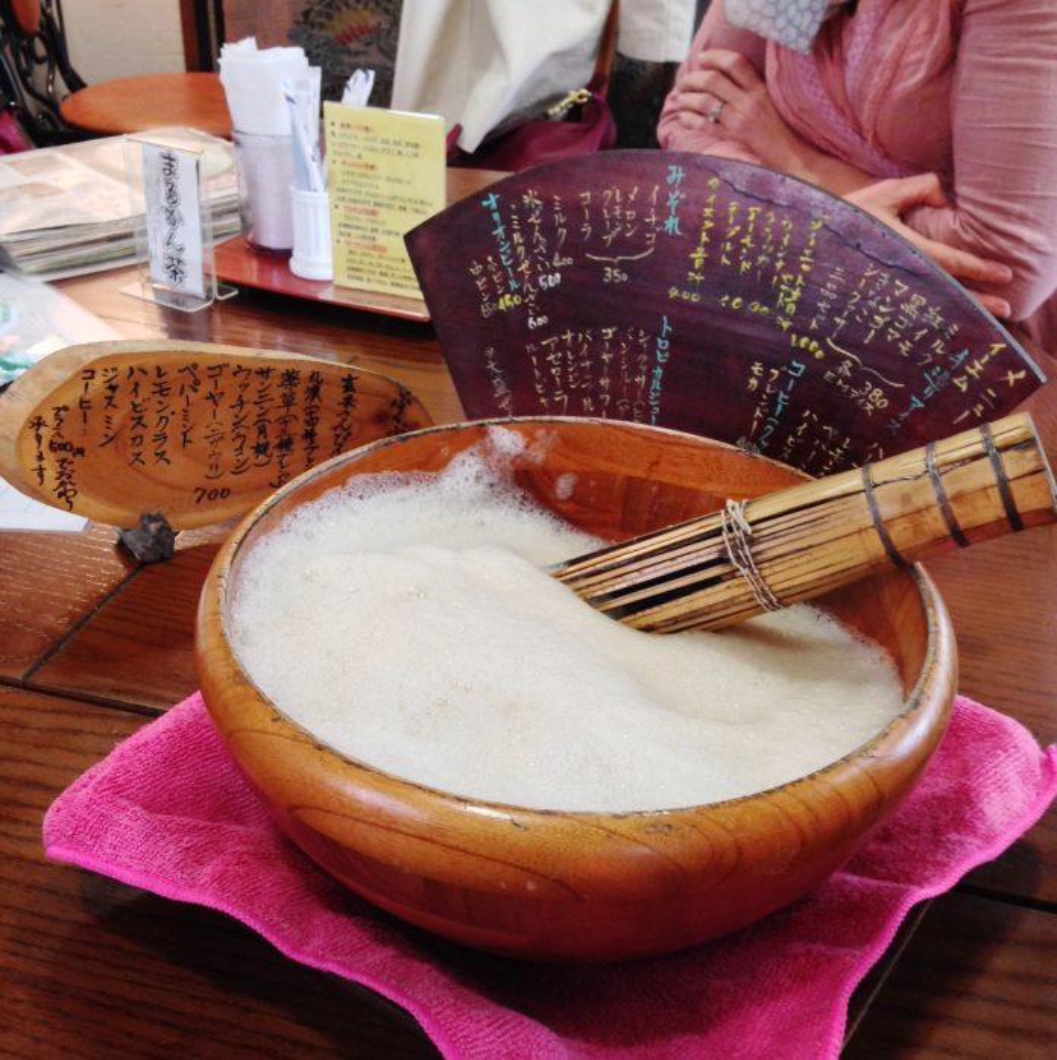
**Question:** The wooden bowl is how far from the camera?
**Answer:** 61cm.

**Question:** How far is the plastic menu holder from me, looking through this camera?
**Answer:** 120cm.

**Question:** The fan-shaped wooden menu @ (708, 310) from the wooden bowl @ (580, 851), distance?
**Answer:** 32cm.

**Question:** Compare the depth of the paper menu @ (380, 192) and the fan-shaped wooden menu @ (708, 310). Which is farther?
**Answer:** The paper menu.

**Question:** hey which is further back, the surface at (152, 296) or the surface at (590, 236)
**Answer:** The surface at (152, 296).

